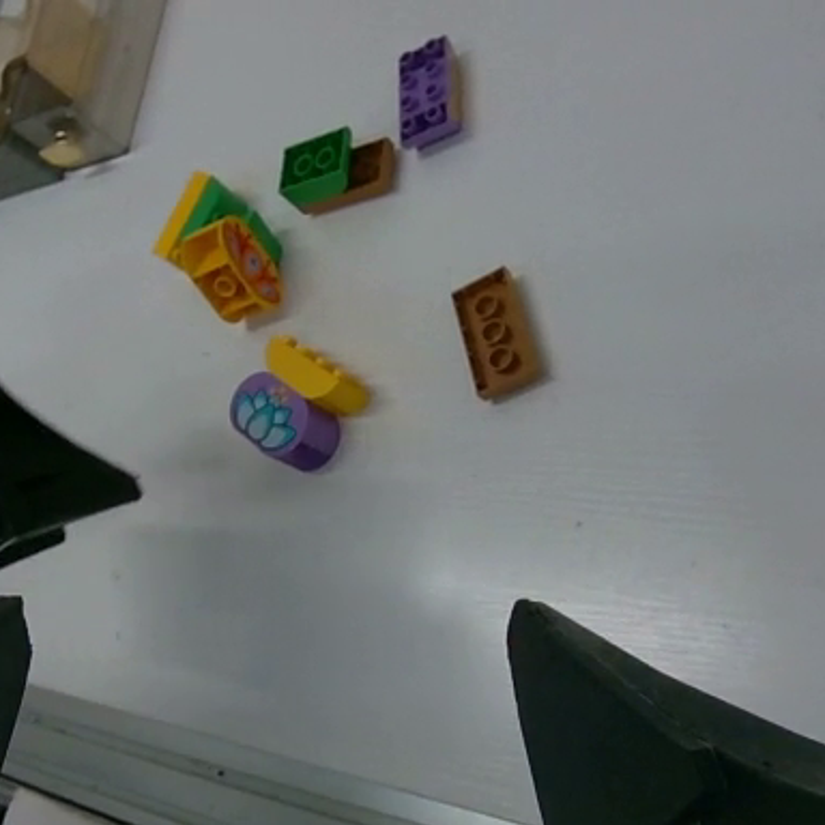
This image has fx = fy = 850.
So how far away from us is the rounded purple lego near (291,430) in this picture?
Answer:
46.2 centimeters
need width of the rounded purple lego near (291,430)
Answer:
3.6 centimeters
